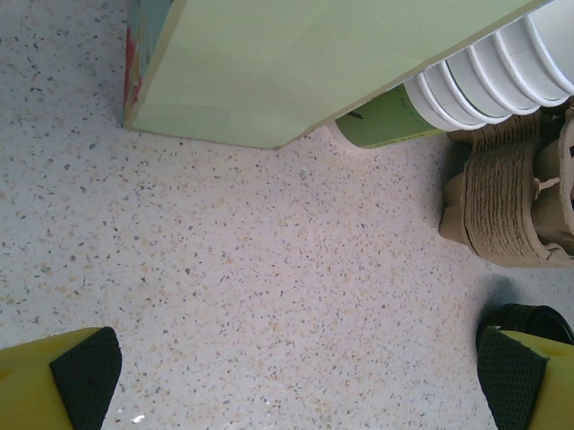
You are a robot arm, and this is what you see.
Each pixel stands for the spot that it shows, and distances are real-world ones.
Estimate the distance that separates pixel (334, 336) and pixel (22, 151). Tell me briefly. Somewhere around 24.7 cm.
At what distance from the camera does pixel (496, 315) appear? Tell me briefly. About 38.0 cm.
is pixel (334, 336) more distant from the lens than pixel (217, 64) Yes.
Identify whichever of pixel (97, 31) and pixel (283, 165) lies farther from the camera. Tell me briefly. pixel (283, 165)
Depth reading at pixel (22, 151)? Tell me briefly. Depth: 20.8 cm.
Pixel (496, 315) to pixel (97, 31), how far? Tell me briefly. 42.8 cm or so.
